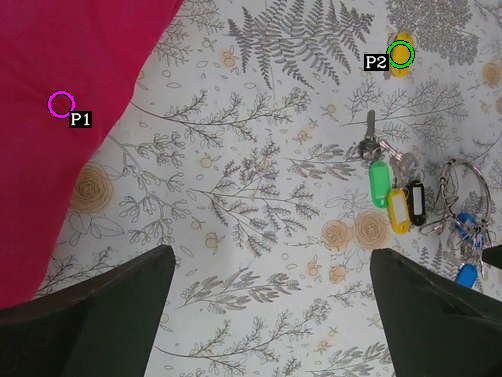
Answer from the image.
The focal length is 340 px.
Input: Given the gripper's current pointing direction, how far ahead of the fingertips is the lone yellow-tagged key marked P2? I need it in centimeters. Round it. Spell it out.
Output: Twenty-seven centimetres.
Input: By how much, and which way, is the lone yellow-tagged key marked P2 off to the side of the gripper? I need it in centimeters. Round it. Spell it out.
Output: Thirteen centimetres right.
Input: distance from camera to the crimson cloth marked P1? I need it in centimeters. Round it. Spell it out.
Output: Twenty-four centimetres.
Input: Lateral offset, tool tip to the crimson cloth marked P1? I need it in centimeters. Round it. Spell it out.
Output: Fifteen centimetres left.
